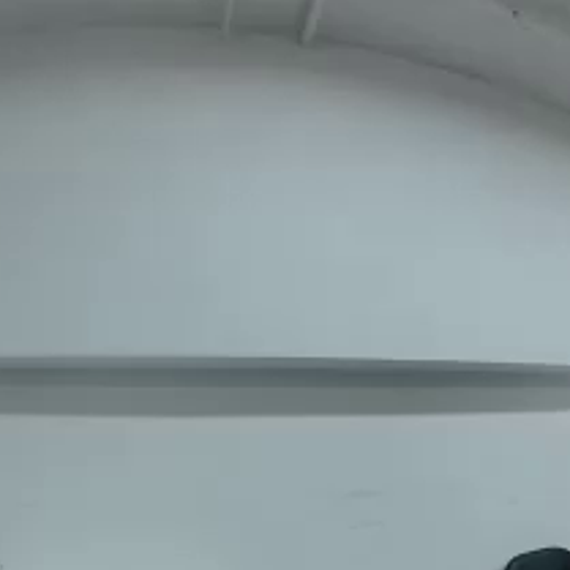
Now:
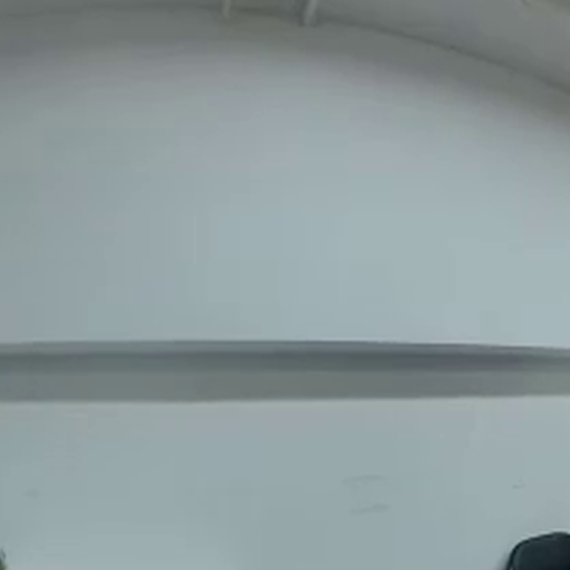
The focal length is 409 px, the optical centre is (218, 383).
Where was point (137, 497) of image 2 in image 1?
[134, 511]
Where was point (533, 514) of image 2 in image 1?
[527, 528]
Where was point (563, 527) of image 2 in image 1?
[557, 542]
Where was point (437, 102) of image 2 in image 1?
[433, 121]
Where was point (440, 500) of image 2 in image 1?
[435, 514]
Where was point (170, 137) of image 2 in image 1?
[170, 154]
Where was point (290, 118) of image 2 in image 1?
[289, 136]
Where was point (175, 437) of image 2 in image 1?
[173, 451]
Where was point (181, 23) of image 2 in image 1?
[182, 40]
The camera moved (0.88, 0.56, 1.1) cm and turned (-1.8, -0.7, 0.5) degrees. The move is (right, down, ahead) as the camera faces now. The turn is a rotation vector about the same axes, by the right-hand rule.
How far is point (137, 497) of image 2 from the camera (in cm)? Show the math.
In image 1: (134, 511)
Lens distortion: small
Corrected for the turn = (134, 511) rotated by (1.8, 0.7, -0.5) degrees = (141, 497)
Shift in x = 141 - 137 = 4 px, too small to triangulate
Estimated depth ≈ 125.6 cm
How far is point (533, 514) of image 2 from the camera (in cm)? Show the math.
In image 1: (527, 528)
Lens distortion: too large to triangulate
Estimated depth ≈ 135.5 cm
